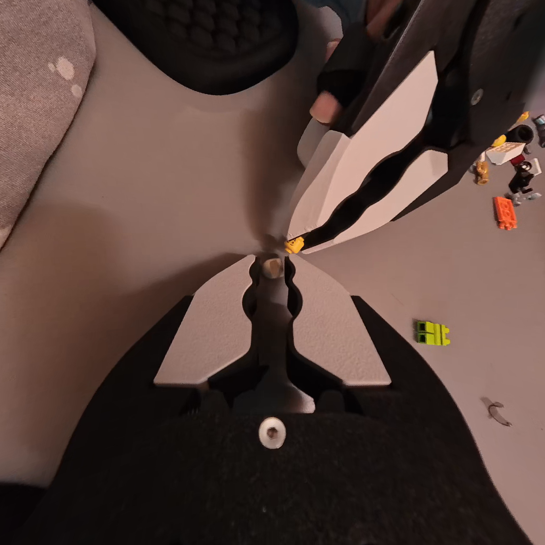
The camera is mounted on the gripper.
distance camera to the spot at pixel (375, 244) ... 17 cm
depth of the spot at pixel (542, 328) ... 19 cm
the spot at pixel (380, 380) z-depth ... 6 cm
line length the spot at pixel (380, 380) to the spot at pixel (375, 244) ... 13 cm
